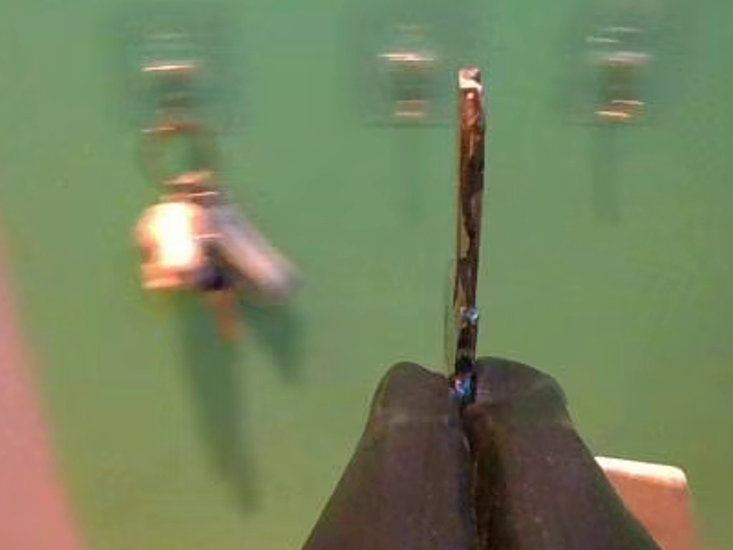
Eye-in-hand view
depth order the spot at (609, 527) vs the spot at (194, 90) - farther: The spot at (194, 90)
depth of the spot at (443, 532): 0.062 meters
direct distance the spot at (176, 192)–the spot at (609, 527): 0.290 meters
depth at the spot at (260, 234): 0.343 meters
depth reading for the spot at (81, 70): 0.305 meters
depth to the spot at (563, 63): 0.308 meters
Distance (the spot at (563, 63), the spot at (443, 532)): 0.279 meters
